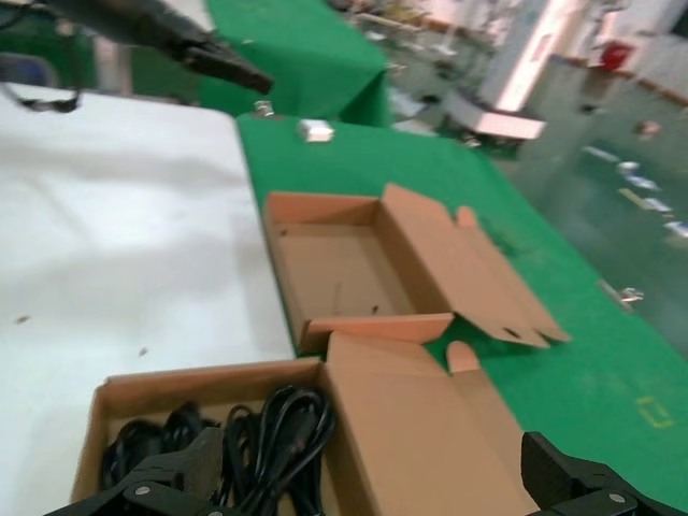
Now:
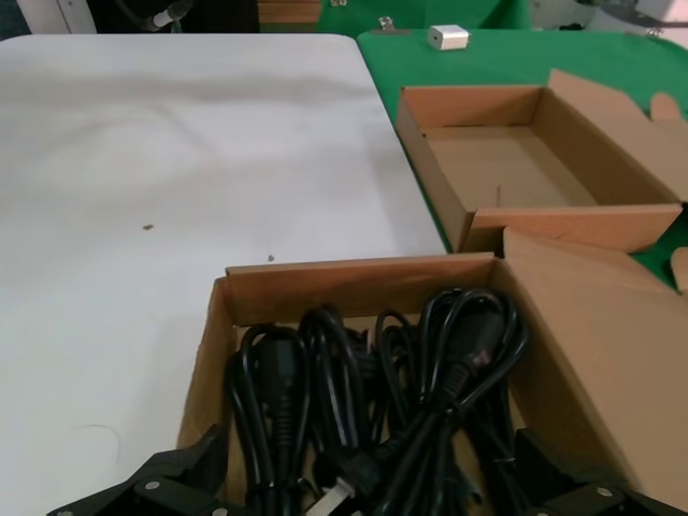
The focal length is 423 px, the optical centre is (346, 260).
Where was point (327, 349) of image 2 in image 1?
[187, 440]
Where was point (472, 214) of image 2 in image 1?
[308, 322]
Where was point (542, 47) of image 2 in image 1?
[390, 147]
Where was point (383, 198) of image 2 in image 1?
[245, 292]
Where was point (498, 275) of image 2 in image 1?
[321, 375]
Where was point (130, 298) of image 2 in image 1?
[4, 395]
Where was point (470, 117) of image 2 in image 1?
[324, 216]
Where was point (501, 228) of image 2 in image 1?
[329, 332]
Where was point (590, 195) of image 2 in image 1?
[404, 292]
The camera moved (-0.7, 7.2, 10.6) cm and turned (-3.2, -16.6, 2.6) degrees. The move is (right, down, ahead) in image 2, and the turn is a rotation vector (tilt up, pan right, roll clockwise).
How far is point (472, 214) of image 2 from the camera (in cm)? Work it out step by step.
Match in image 1: (308, 322)
Lens distortion: small
Corrected for the turn = (308, 322) rotated by (3.2, 16.6, -2.6) degrees = (434, 298)
Disparity in y = 298 - 214 = 84 px
Pixels from centre = 298 - 260 = 38 px
Depth = (focal length * move down - pixels from centre * move ahead) / disparity = (423 * 7.2 - 38 * 10.6) / 84 = (3045.6 - 402.8) / 84 = 2642.8 / 84 = 31.5 cm
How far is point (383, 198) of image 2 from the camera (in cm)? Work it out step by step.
Match in image 1: (245, 292)
Lens distortion: small
Corrected for the turn = (245, 292) rotated by (3.2, 16.6, -2.6) degrees = (370, 269)
Disparity in y = 269 - 198 = 71 px
Pixels from centre = 269 - 260 = 9 px
Depth = (focal length * move down - pixels from centre * move ahead) / disparity = (423 * 7.2 - 9 * 10.6) / 71 = (3045.6 - 95.4) / 71 = 2950.2 / 71 = 41.6 cm
